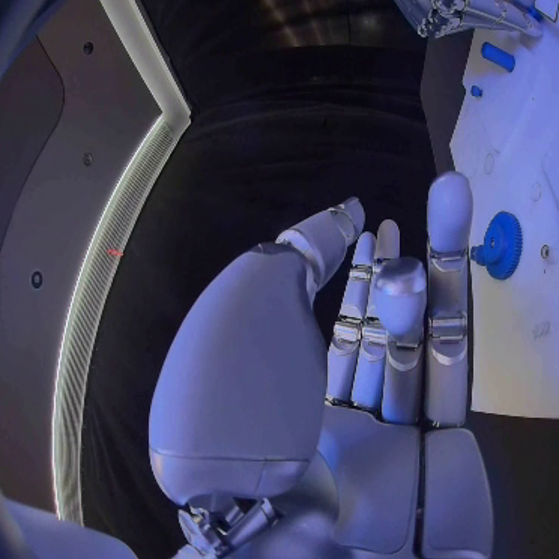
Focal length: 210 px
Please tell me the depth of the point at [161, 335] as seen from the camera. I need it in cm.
It's roughly 75.5cm from the lens.
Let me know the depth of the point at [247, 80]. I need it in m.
Looks like 1.293m.
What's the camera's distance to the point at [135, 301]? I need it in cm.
Close to 88.5cm.
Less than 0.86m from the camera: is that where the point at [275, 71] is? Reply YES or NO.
NO
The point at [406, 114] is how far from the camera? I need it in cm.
The point at [406, 114] sits about 78.3cm away.
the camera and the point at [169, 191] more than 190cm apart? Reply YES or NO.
NO
